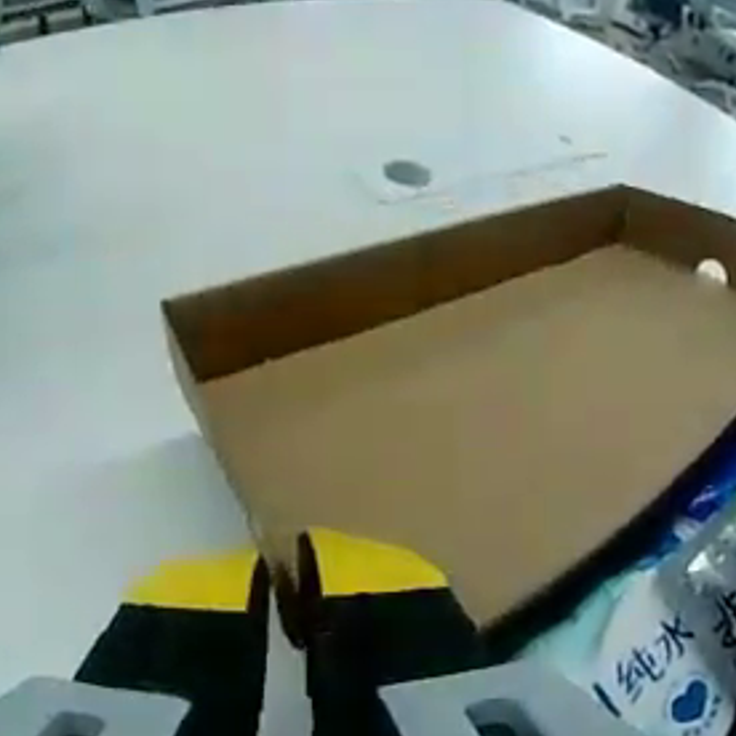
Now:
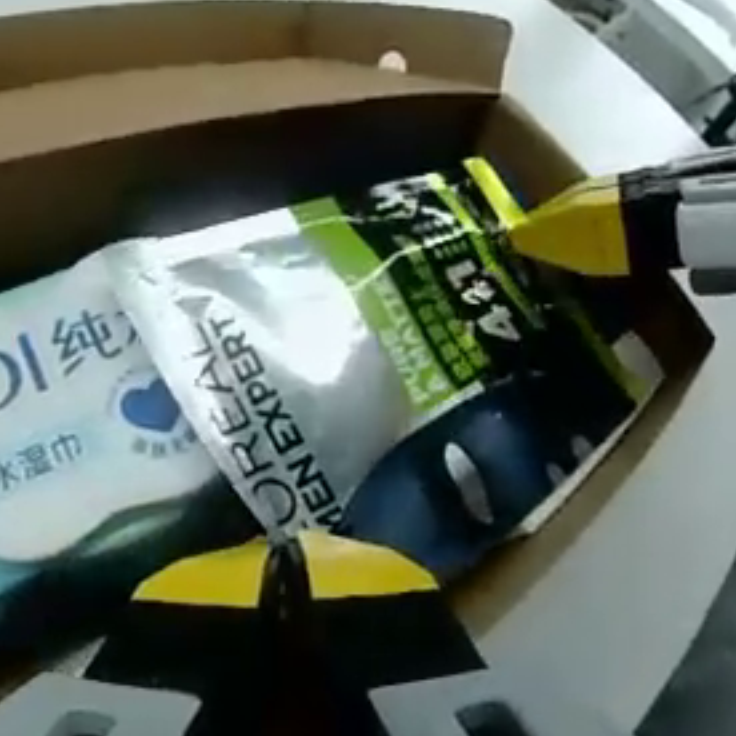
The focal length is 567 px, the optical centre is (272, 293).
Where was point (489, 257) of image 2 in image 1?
out of view
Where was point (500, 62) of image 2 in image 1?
out of view
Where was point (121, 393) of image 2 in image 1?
[668, 702]
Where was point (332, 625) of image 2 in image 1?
on the gripper
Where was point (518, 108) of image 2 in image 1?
out of view
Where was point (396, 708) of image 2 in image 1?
on the gripper
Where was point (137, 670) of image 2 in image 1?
on the gripper
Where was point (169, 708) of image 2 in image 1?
on the gripper
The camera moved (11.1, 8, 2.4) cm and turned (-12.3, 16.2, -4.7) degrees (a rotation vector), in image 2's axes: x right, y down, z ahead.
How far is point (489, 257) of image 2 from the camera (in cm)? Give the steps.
Same point in image 1: out of view, so can't triangulate
Depth by eye ~ 19.4 cm
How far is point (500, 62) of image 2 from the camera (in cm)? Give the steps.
Same point in image 1: out of view, so can't triangulate
Depth by eye ~ 24.2 cm
